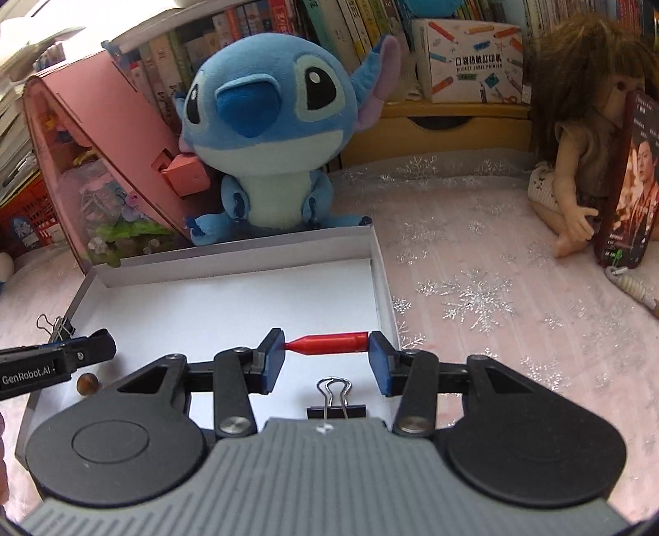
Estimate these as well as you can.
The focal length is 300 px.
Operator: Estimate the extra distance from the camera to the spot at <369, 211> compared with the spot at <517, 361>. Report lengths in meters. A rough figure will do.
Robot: Around 0.13 metres.
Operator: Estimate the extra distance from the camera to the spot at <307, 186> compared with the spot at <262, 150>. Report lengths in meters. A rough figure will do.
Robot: Around 0.04 metres.
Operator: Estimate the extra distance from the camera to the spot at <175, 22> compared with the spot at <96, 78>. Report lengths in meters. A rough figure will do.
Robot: Around 0.04 metres.
